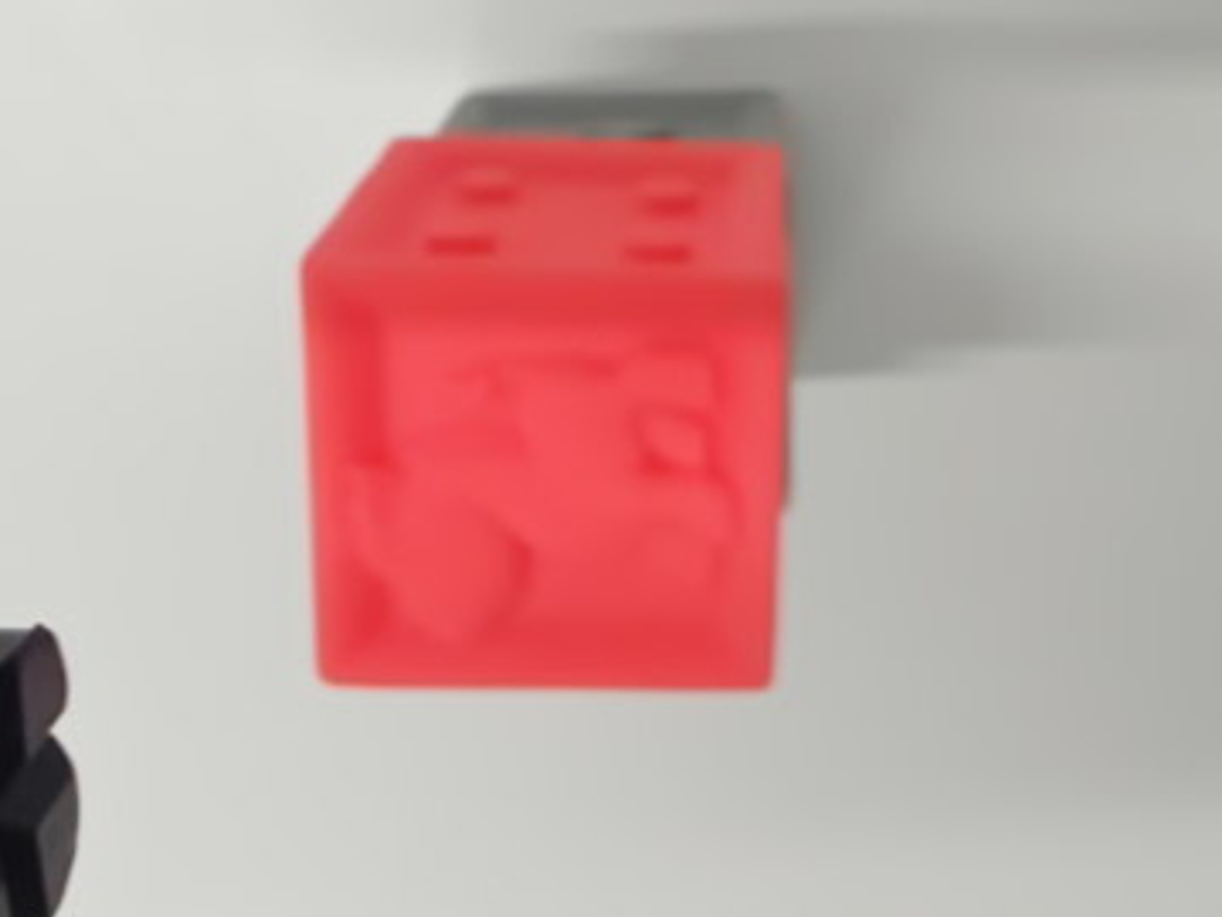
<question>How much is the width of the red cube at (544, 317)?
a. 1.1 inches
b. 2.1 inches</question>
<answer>b</answer>
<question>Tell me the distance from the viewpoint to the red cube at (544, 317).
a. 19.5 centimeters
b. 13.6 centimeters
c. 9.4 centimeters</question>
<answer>a</answer>
